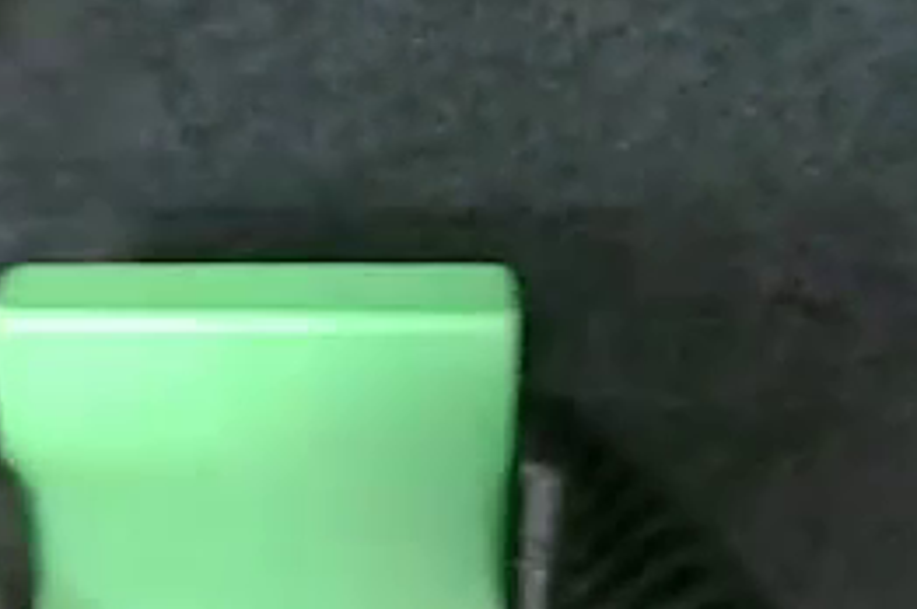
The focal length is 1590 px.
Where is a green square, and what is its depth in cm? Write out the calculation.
Location: (257, 453)
Edge pixels: (30, 493), (506, 501)
Apparent span = √((506 - 30)² + (501 - 493)²) = 476 px
Real span ≈ 3.5 cm
Distance = focal length · real span / apparent span = 1590 · 3.5 / 476 = 11.7 cm
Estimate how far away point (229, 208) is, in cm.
12.4
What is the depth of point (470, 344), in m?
0.111
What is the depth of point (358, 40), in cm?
11.8
